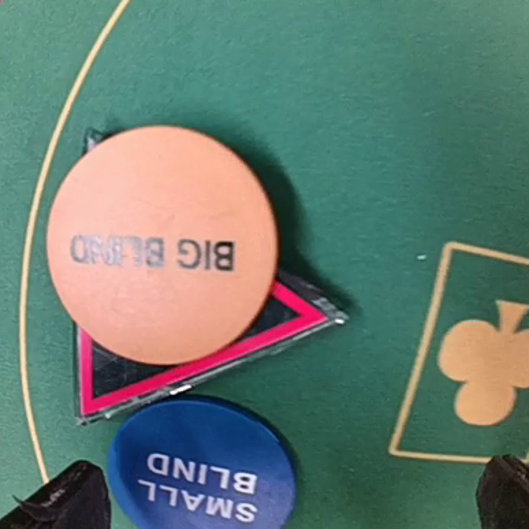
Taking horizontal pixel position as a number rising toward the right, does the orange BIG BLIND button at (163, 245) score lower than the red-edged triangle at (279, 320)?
yes
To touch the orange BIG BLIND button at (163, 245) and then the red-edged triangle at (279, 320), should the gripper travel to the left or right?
right
